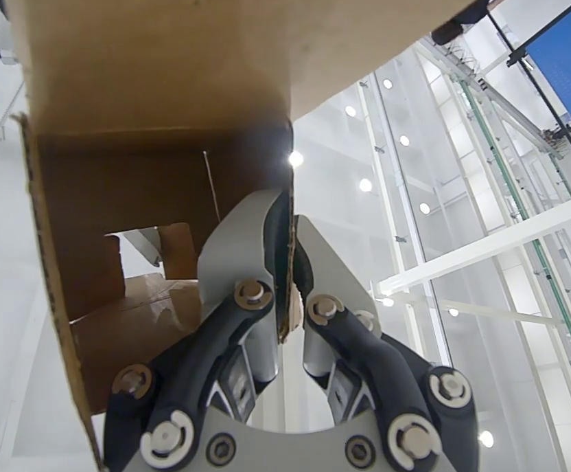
Compute the norm of the vector from the spot at pixel (456, 239) to the spot at pixel (43, 380).
1) 45.4 ft 2) 20.9 ft 3) 98.6 ft
2)
Depth ordering question: the spot at pixel (399, 263) in front of the spot at pixel (373, 178) relative to the camera?
1) No 2) Yes
2)
What's the spatial distance between the spot at pixel (399, 263) and the spot at pixel (466, 163)?
1) 3.2 ft 2) 8.6 ft 3) 5.3 ft
2)
How far does the spot at pixel (329, 150) lie from the point of view of this shot?
1) 33.5 ft 2) 62.1 ft 3) 9.7 ft 4) 18.0 ft
4)
What's the distance from my viewpoint to the spot at pixel (456, 239)?
1) 10.4 ft 2) 17.4 ft
2)
